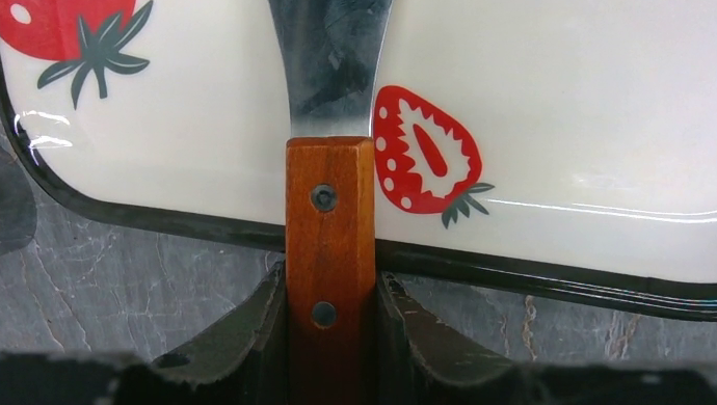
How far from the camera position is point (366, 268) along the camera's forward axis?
112mm

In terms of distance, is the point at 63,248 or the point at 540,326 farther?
the point at 63,248

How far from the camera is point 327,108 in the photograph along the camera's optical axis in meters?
0.117

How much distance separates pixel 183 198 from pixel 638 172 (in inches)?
5.59

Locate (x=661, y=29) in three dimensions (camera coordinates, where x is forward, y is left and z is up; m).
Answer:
(0.109, -0.071, 0.041)

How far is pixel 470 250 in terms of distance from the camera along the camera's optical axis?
0.438 ft

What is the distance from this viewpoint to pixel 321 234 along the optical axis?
0.361 ft

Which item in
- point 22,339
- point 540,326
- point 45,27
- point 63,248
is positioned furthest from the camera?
point 22,339

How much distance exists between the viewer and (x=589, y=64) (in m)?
0.115

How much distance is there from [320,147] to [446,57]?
0.045 meters

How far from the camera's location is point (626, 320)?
0.132 meters

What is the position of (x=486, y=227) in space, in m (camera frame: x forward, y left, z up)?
(0.131, -0.037, -0.007)

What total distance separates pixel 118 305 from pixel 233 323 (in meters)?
0.136

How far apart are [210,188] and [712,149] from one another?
14.5 centimetres

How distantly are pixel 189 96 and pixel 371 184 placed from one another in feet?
0.260

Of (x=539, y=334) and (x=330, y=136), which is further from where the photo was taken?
(x=539, y=334)

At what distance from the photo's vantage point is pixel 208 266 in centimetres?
17.5

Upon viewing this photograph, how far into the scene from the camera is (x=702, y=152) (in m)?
0.112

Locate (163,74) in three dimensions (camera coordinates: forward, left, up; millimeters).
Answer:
(153, 67, 44)

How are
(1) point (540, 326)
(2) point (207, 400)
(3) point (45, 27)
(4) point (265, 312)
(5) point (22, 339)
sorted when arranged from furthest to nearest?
(5) point (22, 339), (3) point (45, 27), (1) point (540, 326), (4) point (265, 312), (2) point (207, 400)

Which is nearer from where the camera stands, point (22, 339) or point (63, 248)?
point (63, 248)

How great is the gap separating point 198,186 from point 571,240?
121 mm

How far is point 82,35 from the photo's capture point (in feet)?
0.525
